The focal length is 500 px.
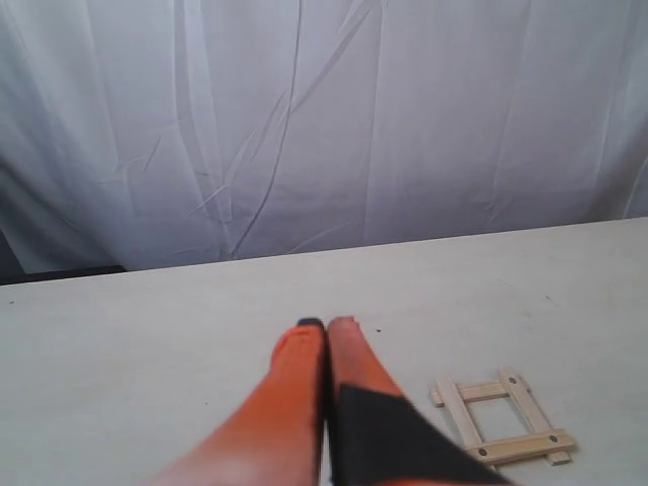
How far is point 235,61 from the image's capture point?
716 mm

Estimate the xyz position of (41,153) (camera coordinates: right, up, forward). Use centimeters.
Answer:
(-43.7, 10.4, 78.2)

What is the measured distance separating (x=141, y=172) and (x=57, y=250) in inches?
10.86

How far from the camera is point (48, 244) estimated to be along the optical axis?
928mm

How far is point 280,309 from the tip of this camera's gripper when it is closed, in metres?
0.54

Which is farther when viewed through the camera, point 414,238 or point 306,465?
point 414,238

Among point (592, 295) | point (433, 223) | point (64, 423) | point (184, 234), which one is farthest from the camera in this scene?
point (433, 223)

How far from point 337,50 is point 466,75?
0.21 metres

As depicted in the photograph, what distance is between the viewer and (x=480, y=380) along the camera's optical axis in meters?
0.56

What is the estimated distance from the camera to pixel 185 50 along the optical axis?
69.6 cm

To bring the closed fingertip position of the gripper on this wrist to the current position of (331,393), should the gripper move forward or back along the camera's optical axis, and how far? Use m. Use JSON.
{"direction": "back", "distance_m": 0.022}

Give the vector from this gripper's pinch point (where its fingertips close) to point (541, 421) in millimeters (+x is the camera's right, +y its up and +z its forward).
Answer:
(217, -169, 382)

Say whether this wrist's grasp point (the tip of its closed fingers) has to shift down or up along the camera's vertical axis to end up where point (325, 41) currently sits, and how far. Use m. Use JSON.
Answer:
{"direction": "up", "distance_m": 0.291}

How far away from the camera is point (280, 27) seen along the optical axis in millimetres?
701

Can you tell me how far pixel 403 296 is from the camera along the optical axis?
689 millimetres

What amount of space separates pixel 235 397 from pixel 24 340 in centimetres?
26.2

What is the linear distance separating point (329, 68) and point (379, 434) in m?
0.72

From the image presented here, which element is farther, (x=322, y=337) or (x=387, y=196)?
(x=387, y=196)

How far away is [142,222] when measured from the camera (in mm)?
839

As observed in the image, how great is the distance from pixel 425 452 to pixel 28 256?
1071 millimetres

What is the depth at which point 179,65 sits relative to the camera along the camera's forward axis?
70.7 cm

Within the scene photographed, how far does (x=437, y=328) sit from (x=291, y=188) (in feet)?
1.15

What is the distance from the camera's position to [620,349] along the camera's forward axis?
612 millimetres

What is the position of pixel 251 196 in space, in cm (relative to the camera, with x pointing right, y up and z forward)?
(-12.0, 4.0, 84.4)

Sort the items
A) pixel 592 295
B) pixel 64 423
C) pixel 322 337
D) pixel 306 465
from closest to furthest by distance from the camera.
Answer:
pixel 306 465
pixel 322 337
pixel 64 423
pixel 592 295

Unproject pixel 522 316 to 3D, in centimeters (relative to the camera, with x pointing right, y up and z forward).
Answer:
(26.5, -12.7, 66.3)

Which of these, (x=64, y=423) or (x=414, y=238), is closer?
(x=64, y=423)
